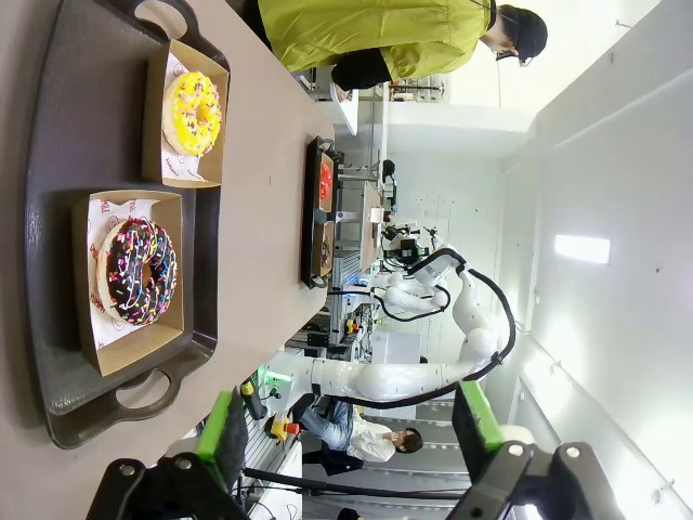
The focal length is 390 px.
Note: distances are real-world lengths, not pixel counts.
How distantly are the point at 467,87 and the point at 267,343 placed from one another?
14.523 feet

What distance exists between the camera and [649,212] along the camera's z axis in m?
2.01

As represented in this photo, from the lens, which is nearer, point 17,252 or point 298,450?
point 17,252

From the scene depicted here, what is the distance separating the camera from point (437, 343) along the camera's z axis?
4.05m

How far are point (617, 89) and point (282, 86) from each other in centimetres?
300.5

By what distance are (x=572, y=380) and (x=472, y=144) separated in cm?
293.9

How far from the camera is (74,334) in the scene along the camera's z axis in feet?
0.88

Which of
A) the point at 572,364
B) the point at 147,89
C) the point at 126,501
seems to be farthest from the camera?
the point at 572,364

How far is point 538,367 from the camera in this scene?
11.582 feet

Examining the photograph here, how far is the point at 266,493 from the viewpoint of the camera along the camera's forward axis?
1046mm

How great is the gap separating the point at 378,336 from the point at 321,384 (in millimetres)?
1840

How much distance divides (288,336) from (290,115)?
0.49 metres

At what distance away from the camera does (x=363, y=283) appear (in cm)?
305.8

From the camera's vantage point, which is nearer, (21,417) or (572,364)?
(21,417)

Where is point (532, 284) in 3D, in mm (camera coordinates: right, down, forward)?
(2108, 215, 4081)

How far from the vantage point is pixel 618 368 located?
2.17m

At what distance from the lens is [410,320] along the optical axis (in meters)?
2.77

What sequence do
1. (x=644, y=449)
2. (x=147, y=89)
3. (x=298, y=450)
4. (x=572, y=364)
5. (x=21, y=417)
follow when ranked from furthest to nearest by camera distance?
(x=572, y=364)
(x=644, y=449)
(x=298, y=450)
(x=147, y=89)
(x=21, y=417)

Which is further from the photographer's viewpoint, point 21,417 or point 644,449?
point 644,449

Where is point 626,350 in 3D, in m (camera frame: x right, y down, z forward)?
(1.896, 0.574, 2.123)

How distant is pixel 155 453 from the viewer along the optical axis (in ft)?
1.24

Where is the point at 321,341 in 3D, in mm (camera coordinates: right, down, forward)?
(-175, 553, 2796)

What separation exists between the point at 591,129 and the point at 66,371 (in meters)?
3.75
